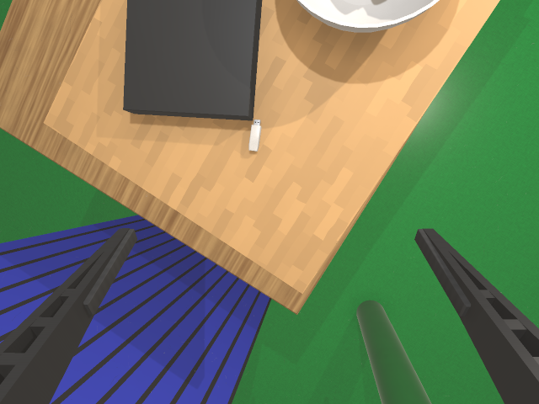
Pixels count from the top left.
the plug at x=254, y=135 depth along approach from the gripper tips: 10.4 in
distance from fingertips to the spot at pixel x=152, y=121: 13.5 in
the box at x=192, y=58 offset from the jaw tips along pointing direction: 11.8 in
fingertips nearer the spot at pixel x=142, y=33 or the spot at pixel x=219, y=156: The spot at pixel x=219, y=156
